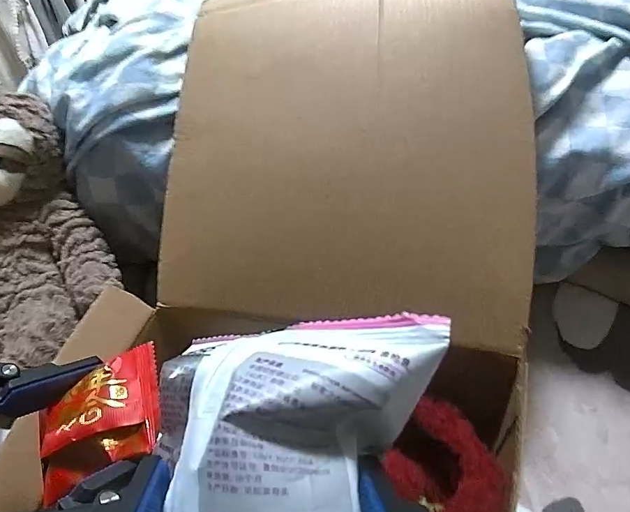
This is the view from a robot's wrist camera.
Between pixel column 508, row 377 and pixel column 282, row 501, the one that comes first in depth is pixel column 282, row 501.
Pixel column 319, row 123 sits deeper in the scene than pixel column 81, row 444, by 11 centimeters.
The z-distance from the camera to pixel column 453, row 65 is 23 centimeters.
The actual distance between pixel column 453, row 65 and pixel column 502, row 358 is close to 17 centimeters.
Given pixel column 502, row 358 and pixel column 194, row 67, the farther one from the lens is pixel column 194, row 67.
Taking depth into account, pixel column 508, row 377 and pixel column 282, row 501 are 17 centimeters apart.
